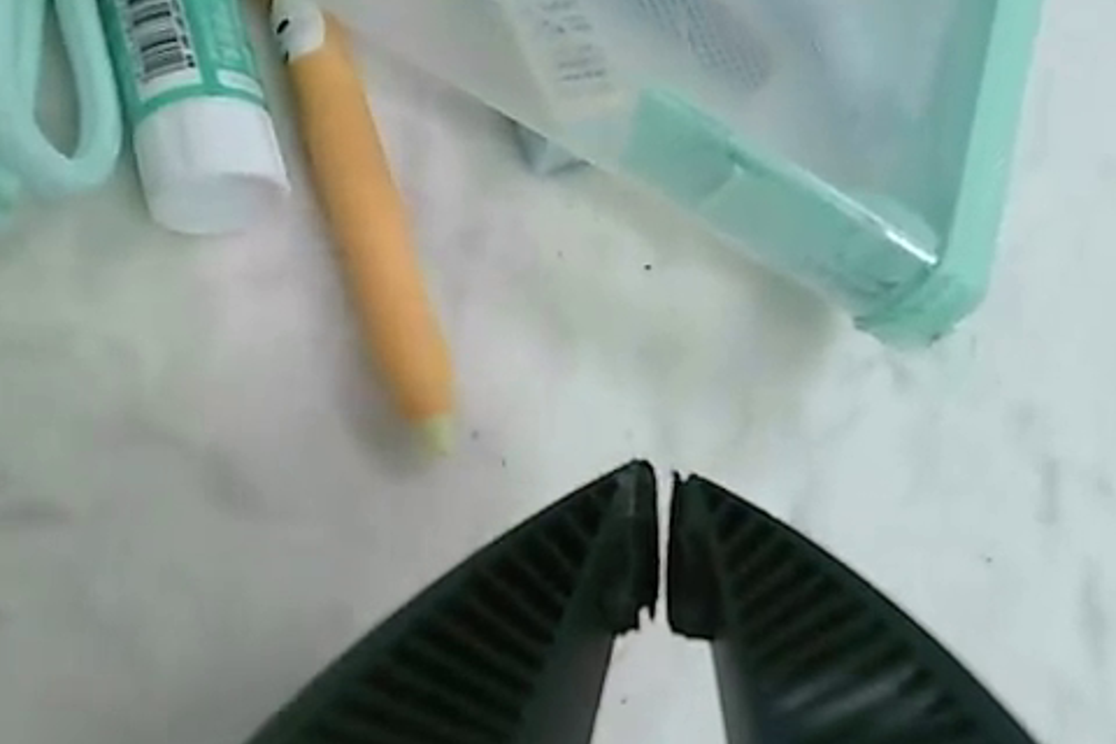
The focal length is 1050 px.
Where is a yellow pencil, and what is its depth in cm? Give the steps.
Location: (368, 235)
Endpoints: (324, 218), (401, 193)
Apparent size = √((401 − 324)² + (218 − 193)²) = 81 px
Real size ≈ 1.2 cm
Depth = focal length × real size ÷ apparent size = 1050 × 1.2 ÷ 81 = 15.6 cm
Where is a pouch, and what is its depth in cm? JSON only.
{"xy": [1003, 40], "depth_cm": 18.6}
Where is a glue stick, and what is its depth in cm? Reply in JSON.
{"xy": [168, 49], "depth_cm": 14.8}
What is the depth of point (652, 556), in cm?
12.7
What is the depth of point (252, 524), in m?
0.15
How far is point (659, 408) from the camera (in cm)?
17.4
